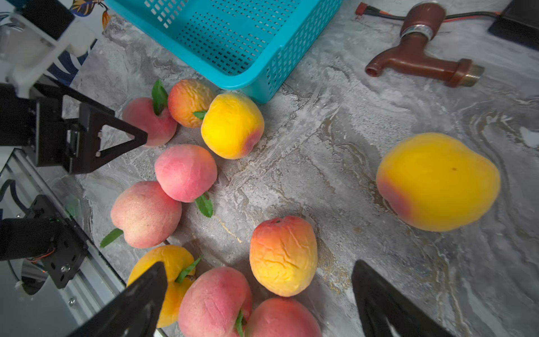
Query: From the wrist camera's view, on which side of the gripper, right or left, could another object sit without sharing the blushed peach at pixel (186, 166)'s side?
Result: right
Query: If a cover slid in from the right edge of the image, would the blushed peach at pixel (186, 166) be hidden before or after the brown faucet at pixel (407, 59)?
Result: after
